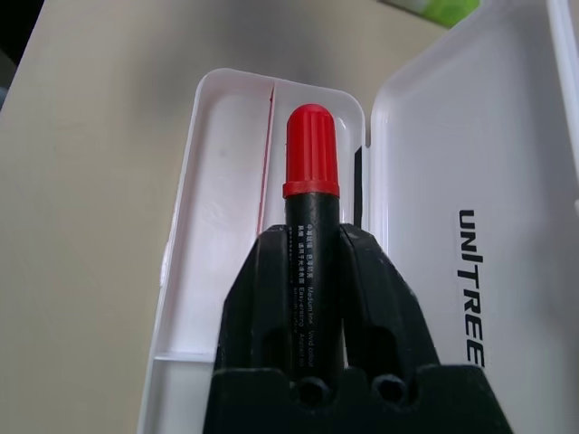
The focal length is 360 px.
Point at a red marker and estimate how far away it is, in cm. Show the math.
Pixel: (311, 154)
Edge pixels: (289, 245), (337, 244)
Apparent size = sqrt((337 - 289)**2 + (245 - 244)**2) = 48 px
Actual size ~ 1.4 cm
Depth = focal length * actual size / apparent size = 360 * 1.4 / 48 = 10.5 cm
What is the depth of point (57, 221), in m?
0.153
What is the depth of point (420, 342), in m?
0.074
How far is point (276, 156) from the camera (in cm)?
17.6
